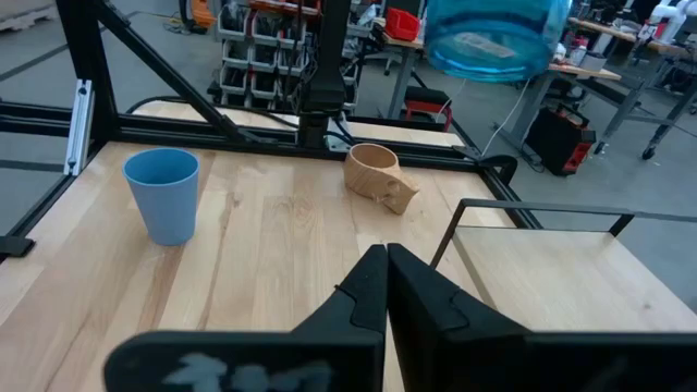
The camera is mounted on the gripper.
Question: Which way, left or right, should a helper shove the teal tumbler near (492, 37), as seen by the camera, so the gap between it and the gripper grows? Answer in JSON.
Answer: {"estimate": "right"}

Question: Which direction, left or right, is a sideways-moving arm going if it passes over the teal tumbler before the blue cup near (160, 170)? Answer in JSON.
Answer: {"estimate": "left"}

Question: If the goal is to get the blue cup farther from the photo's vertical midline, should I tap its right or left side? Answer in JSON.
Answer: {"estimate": "right"}

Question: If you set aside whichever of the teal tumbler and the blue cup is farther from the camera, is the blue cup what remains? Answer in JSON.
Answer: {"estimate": "no"}

